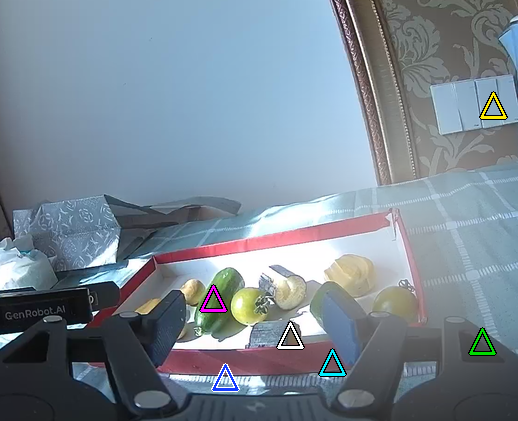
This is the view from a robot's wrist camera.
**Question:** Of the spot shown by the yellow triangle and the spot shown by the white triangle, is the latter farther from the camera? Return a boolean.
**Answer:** False

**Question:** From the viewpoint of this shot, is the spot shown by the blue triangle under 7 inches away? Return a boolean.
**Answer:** False

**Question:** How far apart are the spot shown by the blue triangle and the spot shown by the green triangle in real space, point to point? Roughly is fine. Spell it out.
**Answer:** Nine inches

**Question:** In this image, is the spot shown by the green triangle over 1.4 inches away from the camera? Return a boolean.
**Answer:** True

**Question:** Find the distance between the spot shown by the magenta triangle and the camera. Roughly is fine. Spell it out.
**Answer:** Thirteen inches

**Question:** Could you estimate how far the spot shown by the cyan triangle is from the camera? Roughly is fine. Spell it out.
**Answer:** Nine inches

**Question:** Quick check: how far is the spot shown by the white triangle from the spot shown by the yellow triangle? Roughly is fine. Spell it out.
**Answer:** Twenty-two inches

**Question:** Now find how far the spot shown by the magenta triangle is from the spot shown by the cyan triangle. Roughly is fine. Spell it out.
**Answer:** Five inches

